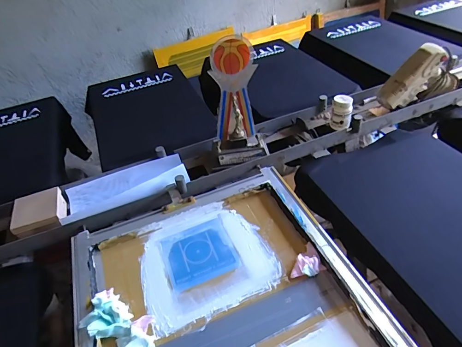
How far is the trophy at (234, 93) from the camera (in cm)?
85.7
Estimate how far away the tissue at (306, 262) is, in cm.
67.2
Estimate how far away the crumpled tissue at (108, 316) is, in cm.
62.8
